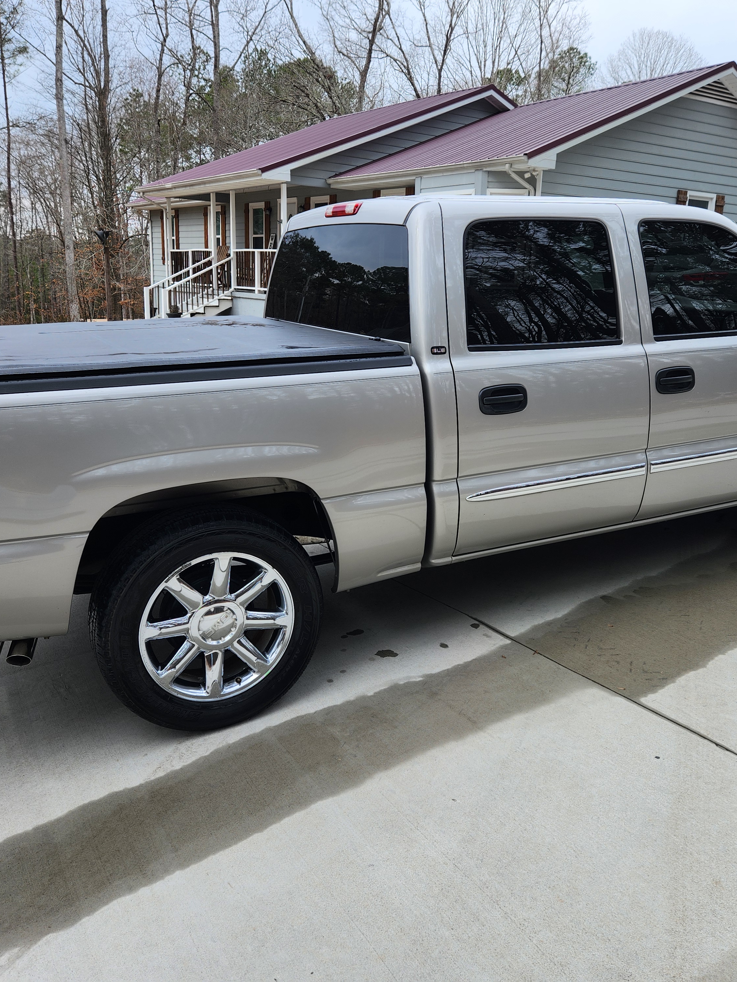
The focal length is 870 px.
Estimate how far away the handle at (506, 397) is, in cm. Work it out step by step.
Endpoints: (478, 401), (527, 397)
Physical size ≈ 18.0 cm
Apparent size = sqrt((527 - 478)^2 + (401 - 397)^2) = 49 px
Distance = focal length * physical size / apparent size = 870 * 18.0 / 49 = 319.6 cm
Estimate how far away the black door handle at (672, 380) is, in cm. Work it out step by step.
Endpoints: (654, 382), (695, 378)
Physical size ≈ 17.4 cm
Apparent size = sqrt((695 - 654)^2 + (382 - 378)^2) = 41 px
Distance = focal length * physical size / apparent size = 870 * 17.4 / 41 = 369.2 cm
